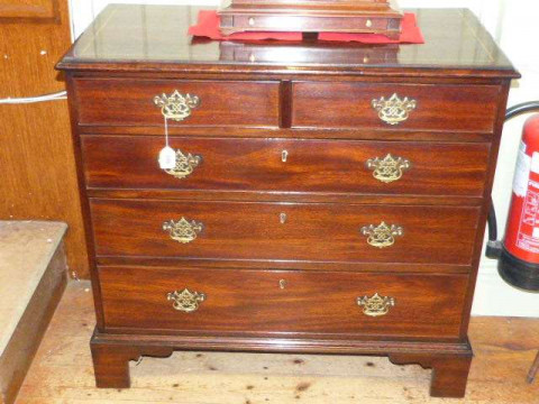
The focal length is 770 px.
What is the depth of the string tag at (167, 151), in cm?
203.9
